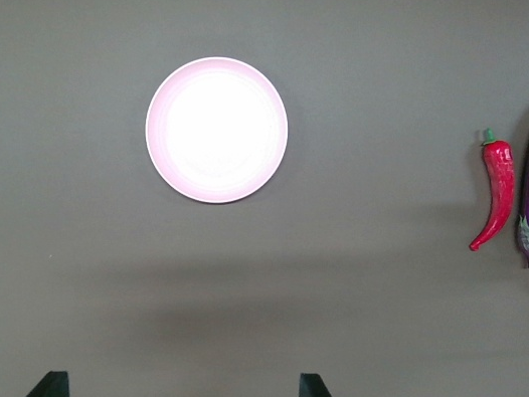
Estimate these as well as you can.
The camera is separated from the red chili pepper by 541 millimeters.
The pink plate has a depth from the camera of 551 millimeters.
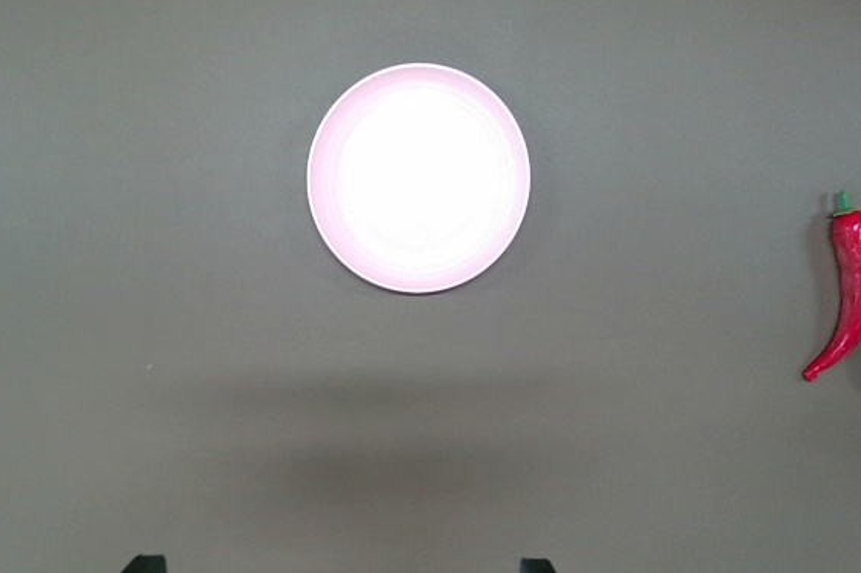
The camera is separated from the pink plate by 537 millimeters.
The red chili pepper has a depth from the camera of 554 millimeters.
